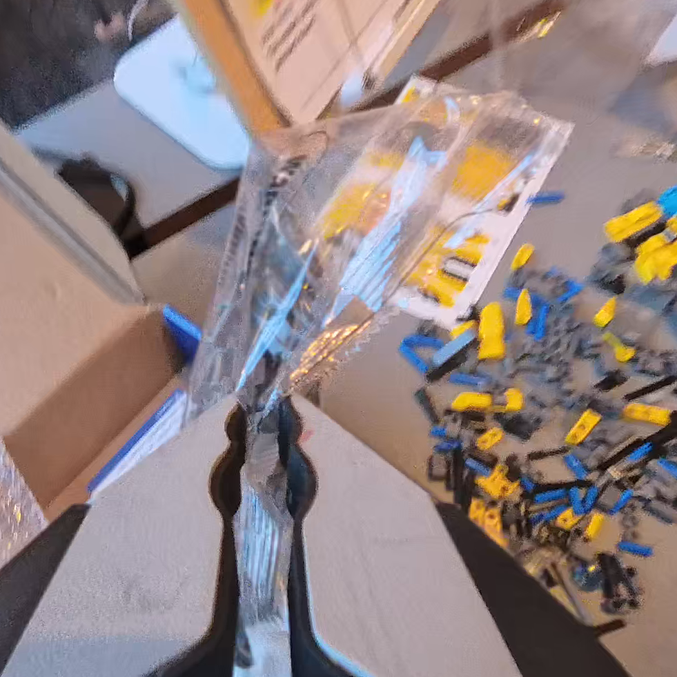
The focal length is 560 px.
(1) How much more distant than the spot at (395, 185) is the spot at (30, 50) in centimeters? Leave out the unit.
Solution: 145.6
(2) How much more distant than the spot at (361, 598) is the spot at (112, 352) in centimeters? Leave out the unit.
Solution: 24.1
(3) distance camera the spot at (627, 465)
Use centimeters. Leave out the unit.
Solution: 33.0
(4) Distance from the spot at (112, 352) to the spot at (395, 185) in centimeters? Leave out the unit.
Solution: 22.5
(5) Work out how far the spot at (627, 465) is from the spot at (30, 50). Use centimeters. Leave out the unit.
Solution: 182.4
